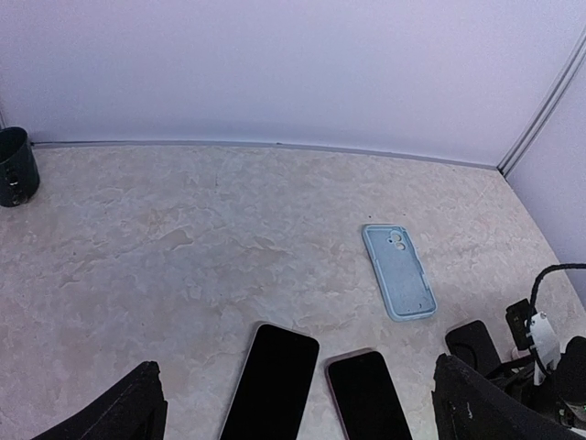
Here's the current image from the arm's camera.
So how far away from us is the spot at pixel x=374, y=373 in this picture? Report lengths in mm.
The camera is 322 millimeters from the spot at pixel x=374, y=373.
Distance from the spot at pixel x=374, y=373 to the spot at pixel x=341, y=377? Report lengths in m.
About 0.040 meters apart.
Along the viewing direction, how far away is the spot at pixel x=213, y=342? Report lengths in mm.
It's about 317 millimeters away.
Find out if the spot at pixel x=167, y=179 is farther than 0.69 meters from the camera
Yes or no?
No.
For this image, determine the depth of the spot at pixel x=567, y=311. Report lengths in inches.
Depth: 18.4 inches.
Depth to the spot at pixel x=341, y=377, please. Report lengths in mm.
The spot at pixel x=341, y=377 sits about 313 millimeters away.
